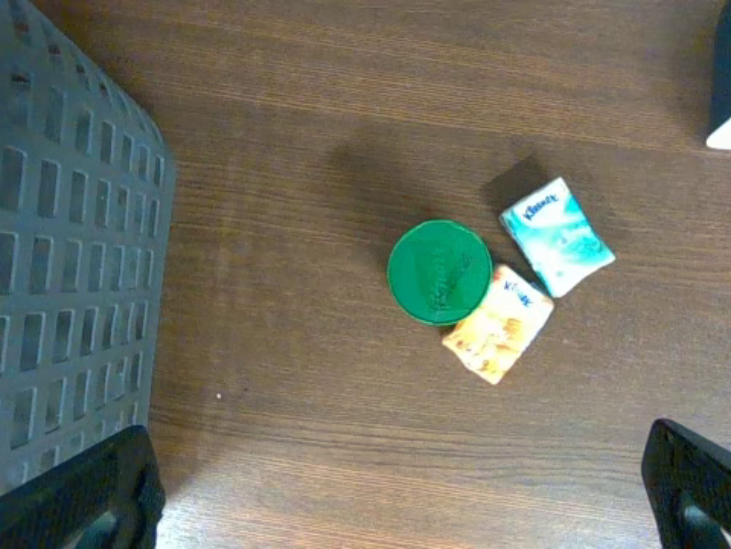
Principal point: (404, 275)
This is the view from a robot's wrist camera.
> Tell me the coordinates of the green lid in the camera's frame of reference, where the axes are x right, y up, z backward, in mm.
(22, 5, -310)
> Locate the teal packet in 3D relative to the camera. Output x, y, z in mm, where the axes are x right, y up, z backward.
(103, 38, -361)
